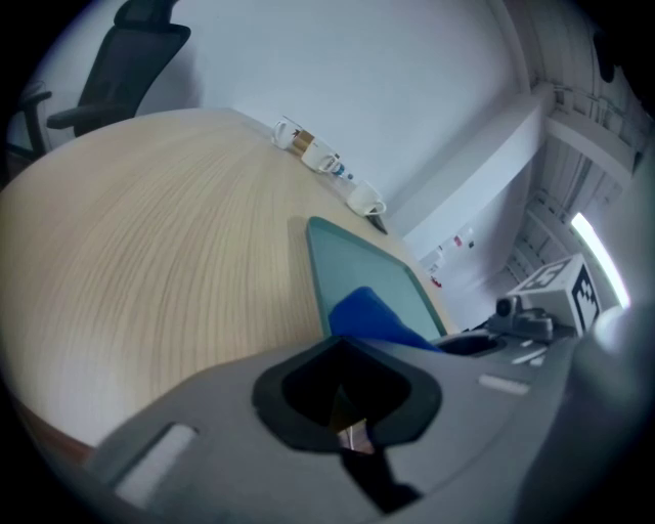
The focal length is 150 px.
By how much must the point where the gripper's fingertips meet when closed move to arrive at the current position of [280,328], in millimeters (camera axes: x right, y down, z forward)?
(-44, -4, -5)

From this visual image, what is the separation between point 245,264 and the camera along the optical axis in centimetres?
11.9

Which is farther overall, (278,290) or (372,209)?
(372,209)

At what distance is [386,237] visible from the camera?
1.689ft

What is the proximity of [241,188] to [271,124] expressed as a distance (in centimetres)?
75.9

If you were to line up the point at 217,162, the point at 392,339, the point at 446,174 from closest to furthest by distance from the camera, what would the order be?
the point at 392,339
the point at 217,162
the point at 446,174

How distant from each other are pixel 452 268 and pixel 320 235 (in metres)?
2.98

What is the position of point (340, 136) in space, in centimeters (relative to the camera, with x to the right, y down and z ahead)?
(5.5, -69.5, 71.6)

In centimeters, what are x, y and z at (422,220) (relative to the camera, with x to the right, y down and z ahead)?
(66.6, -29.7, 100.2)

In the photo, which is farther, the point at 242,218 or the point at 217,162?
the point at 217,162

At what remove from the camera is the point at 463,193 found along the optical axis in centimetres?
85.5

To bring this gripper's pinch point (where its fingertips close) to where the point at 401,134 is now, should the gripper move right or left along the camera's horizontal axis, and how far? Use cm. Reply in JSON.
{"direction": "right", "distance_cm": 42.8}

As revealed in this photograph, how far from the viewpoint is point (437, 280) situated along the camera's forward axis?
2364mm

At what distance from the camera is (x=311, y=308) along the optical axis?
0.14 metres

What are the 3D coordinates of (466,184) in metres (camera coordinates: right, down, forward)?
(0.948, -0.537, 0.800)

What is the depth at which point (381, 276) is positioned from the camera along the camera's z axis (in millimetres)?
271

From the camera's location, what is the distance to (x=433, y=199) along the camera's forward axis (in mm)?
960

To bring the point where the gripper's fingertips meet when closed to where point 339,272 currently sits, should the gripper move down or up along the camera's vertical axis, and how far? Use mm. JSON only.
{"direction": "up", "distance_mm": 39}

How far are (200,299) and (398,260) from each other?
39.0 centimetres

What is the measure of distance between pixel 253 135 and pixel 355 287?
1.730ft

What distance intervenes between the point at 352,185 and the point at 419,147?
22.53 inches

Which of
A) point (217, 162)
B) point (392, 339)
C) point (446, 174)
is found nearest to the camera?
point (392, 339)

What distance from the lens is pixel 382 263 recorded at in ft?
1.03

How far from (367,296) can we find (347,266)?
0.11 m

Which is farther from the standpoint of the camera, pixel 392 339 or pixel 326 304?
pixel 326 304

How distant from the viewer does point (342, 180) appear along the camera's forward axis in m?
0.71

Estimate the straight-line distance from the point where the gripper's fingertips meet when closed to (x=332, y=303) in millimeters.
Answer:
46
